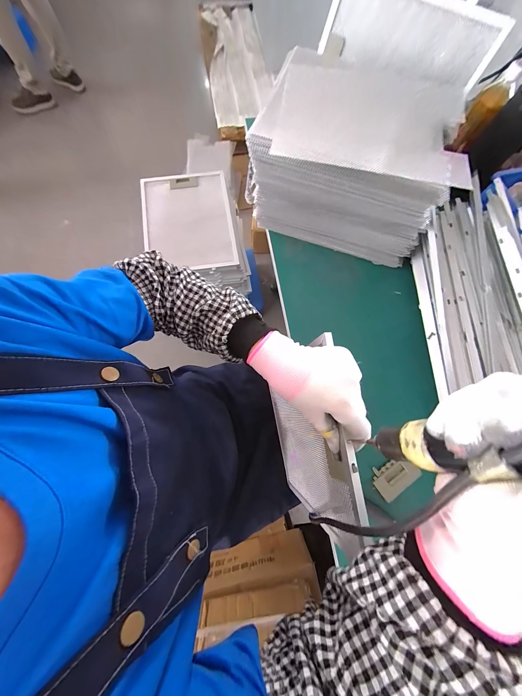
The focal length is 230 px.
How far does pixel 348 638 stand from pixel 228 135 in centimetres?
273.3

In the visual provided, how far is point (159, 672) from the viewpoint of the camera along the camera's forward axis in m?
0.17

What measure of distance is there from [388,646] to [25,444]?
280mm

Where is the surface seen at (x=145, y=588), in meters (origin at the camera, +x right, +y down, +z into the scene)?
(-0.089, 0.185, 0.177)

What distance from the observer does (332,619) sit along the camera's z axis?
210 millimetres

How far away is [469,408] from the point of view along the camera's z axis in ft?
0.45

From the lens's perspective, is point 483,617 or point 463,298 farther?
point 463,298

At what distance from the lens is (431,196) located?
381 millimetres

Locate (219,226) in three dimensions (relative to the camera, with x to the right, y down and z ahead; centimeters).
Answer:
(-14.5, -42.5, 80.5)

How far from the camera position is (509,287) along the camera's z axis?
0.40 meters

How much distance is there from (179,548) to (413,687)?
0.611 ft

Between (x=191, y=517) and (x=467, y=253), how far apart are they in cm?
63.3

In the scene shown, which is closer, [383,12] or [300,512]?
[383,12]

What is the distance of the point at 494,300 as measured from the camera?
1.327 feet

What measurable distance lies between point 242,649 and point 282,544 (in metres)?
0.66

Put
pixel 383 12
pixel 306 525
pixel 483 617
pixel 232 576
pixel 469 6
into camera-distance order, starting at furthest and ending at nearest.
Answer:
pixel 306 525 > pixel 232 576 > pixel 383 12 > pixel 469 6 > pixel 483 617

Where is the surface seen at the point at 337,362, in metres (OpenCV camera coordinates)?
(0.081, 0.016, 0.244)

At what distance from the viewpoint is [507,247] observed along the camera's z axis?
422 millimetres

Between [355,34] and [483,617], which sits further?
[355,34]

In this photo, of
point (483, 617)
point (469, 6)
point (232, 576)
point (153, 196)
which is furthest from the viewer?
point (153, 196)

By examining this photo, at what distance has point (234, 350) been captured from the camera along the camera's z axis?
0.29 m

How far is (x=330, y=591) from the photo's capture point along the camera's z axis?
23.7 centimetres

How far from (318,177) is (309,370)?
1.221 ft
